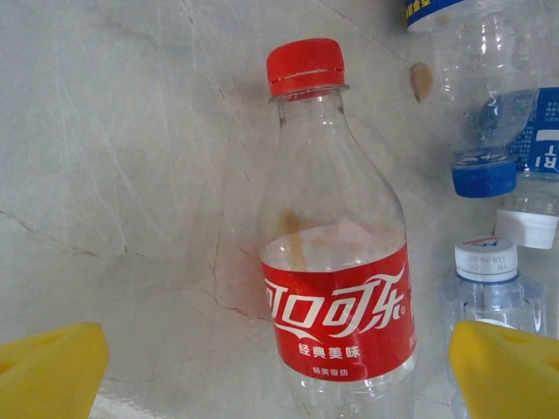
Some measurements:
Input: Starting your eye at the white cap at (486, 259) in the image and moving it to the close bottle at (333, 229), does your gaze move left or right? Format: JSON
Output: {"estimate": "left"}
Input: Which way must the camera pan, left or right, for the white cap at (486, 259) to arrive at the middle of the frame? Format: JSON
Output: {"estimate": "right"}
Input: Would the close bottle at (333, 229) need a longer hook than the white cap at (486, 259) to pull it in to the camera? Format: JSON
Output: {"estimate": "no"}
